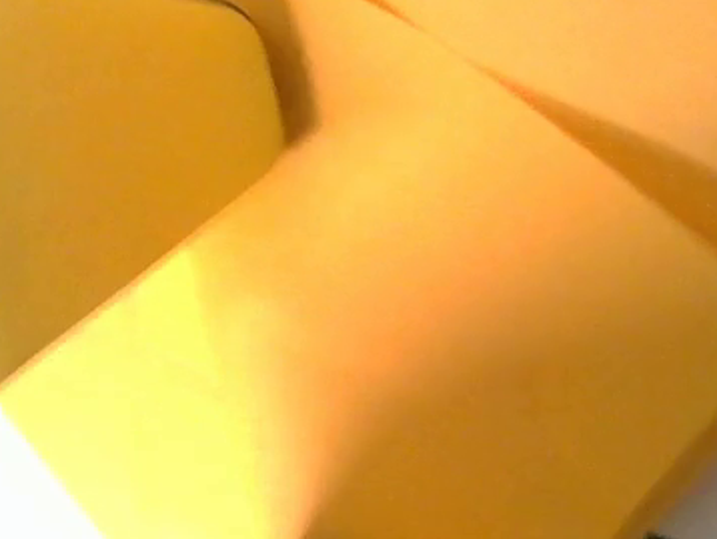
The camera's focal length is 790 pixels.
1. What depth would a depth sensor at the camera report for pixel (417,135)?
7.3 centimetres
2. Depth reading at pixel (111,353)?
11.0 centimetres
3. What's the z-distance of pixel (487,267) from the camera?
7.1 centimetres
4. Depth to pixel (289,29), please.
7.9 centimetres
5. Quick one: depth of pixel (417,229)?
7.5 centimetres
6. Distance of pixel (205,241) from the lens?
9.3 centimetres
